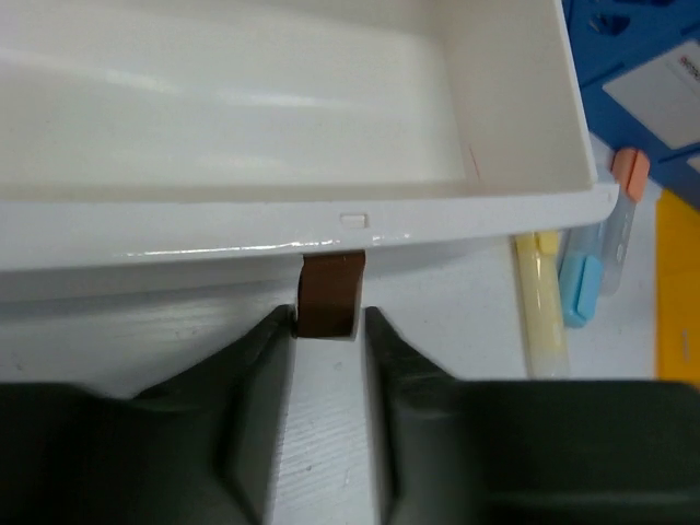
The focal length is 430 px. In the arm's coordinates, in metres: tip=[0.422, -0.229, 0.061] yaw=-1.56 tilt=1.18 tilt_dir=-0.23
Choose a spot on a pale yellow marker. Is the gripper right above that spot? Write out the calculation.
Pale yellow marker: pixel (548, 354)
Where the gripper would land: (326, 314)
Offset right in the picture ≈ 0.159 m
Offset up in the picture ≈ -0.011 m
Picture right, in the arm's axes = (cos(yaw), sin(yaw)) = (cos(-1.56), sin(-1.56)) = (0.011, -1.000)
Picture up, in the arm's axes = (-sin(yaw), cos(yaw)) = (1.000, 0.011)
Move = offset right * picture right + offset up * picture up = 0.159 * (0.011, -1.000) + (-0.011) * (1.000, 0.011) = (-0.009, -0.159) m
New position = tip + move = (0.422, -0.229) + (-0.009, -0.159) = (0.413, -0.388) m
Distance to move = sqrt((-0.009)^2 + (-0.159)^2) = 0.159 m
Lined up (within 0.02 m)? 0.159 >= 0.02, so no
